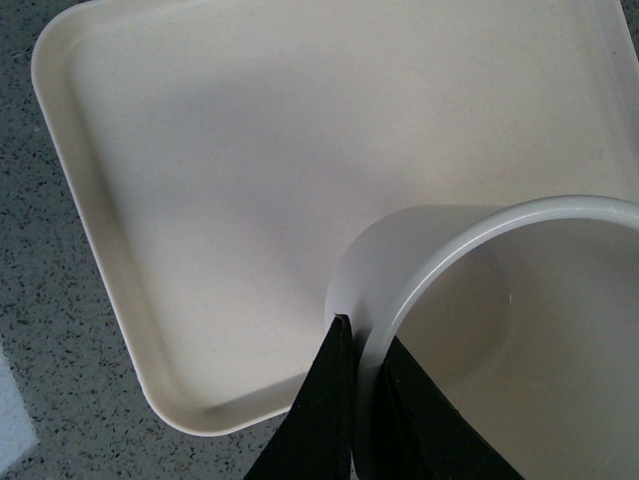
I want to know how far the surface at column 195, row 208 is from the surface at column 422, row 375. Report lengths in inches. 6.1in.
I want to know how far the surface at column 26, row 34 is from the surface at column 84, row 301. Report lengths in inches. 5.3in.
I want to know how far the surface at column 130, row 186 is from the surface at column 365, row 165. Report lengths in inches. 4.7in.
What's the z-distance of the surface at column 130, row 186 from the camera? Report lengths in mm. 199mm.
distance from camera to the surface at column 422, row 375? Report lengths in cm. 7.8cm.
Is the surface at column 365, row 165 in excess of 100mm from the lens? Yep.
